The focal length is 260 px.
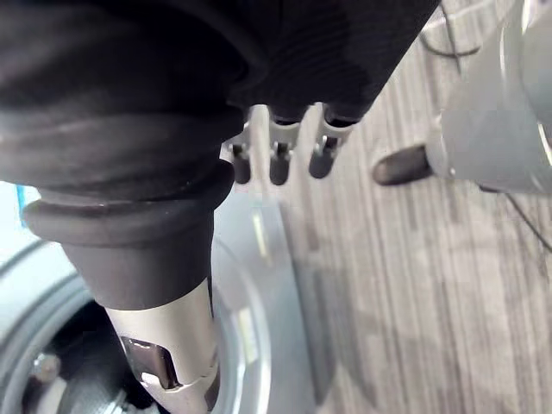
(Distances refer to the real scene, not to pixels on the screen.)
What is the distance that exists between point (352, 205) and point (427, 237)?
0.586 feet

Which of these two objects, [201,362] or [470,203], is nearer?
[201,362]

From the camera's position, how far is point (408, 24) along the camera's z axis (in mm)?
70

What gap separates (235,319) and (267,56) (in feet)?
1.509

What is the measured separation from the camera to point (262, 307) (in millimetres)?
517

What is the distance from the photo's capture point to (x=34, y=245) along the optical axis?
257mm

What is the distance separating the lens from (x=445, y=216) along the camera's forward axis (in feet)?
1.828

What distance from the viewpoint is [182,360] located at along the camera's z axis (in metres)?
0.071

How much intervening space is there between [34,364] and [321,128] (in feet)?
1.066

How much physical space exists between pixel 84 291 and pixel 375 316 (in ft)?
1.984

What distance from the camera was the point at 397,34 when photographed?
7.3cm

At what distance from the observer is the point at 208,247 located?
0.070 m

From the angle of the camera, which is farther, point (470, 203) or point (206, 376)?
point (470, 203)

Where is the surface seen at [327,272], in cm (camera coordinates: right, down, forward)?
(15.8, 14.8, 70.0)

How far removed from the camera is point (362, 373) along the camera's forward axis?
65.8 centimetres

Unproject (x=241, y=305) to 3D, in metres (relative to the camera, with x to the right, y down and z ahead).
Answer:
(-0.051, 0.162, 0.474)

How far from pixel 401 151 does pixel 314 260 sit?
0.347 m

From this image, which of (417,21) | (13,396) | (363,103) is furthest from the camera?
(13,396)

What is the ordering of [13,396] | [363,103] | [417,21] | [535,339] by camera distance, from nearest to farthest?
[417,21] < [363,103] < [13,396] < [535,339]

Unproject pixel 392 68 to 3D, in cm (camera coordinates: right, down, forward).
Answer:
(4.3, -5.1, 8.9)

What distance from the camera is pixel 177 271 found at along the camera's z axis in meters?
0.061

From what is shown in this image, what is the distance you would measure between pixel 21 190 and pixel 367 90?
328 mm

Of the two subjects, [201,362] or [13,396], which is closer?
[201,362]
